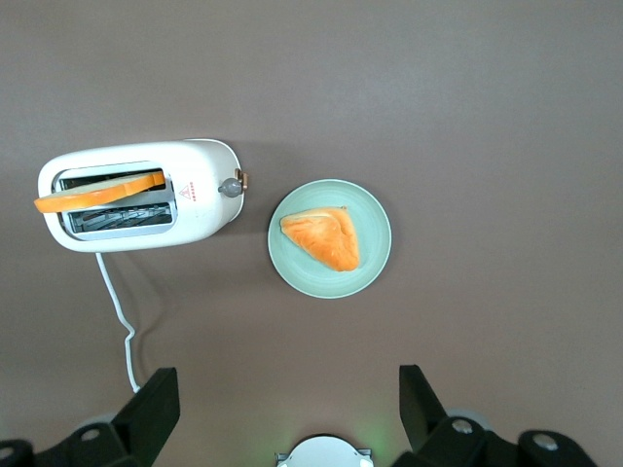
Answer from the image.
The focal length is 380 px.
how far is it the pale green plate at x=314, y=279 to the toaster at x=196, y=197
It comes to 0.264m.
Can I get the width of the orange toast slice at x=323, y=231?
0.092m wide.
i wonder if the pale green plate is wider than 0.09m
Yep
